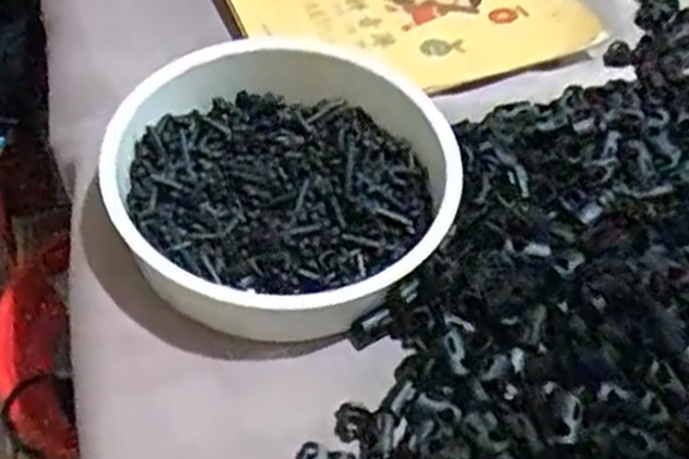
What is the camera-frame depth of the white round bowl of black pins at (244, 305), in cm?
41.3
